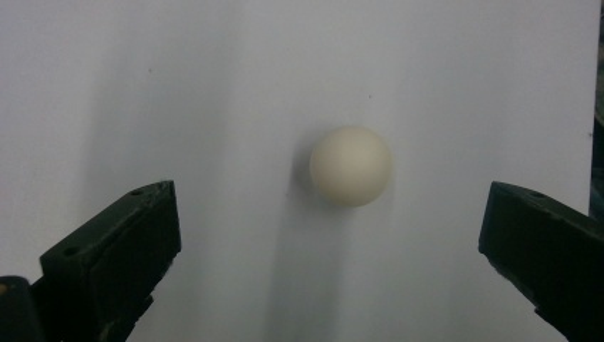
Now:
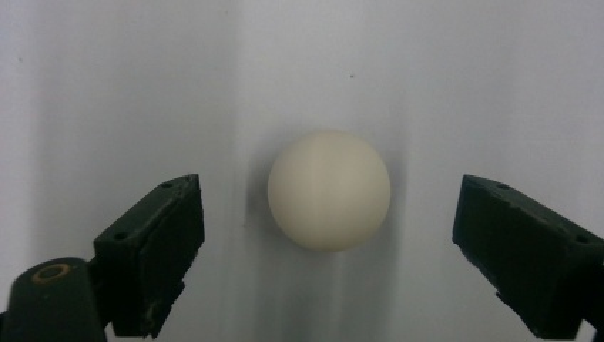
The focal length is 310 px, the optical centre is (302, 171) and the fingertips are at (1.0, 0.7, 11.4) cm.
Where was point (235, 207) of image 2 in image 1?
[281, 180]
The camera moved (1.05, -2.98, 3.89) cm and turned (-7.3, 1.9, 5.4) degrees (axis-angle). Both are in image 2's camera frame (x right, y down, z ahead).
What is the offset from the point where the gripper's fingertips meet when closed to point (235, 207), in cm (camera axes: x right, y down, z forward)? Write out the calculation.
Same point in image 1: (281, 180)
Lens distortion: small
Corrected for the turn = (281, 180) rotated by (7.3, -1.9, -5.4) degrees = (270, 143)
Shift in y = 143 - 207 = -64 px
Pixels from centre = 143 - 171 = -28 px
Depth = (focal length * move down - pixels from centre * move ahead) / shift = (310 * (-2.98) - (-28) * 3.89) / (-64) = (-923.8 - (-108.92)) / (-64) = -814.88 / (-64) = 12.7 cm
Right of the camera = (x - centre x) * depth / focal length = (235 - 302) * 12.7 / 310 = -2.7 cm
Down from the camera = (y - centre y) * depth / focal length = (207 - 171) * 12.7 / 310 = 1.5 cm
From the fingertips = (right, down, depth) - fingertips = (-2.7, 1.5, 12.7) - (1.0, 0.7, 11.4) = (-3.7, 0.8, 1.3) cm
If I closed now, would that point be between the fingertips? maybe
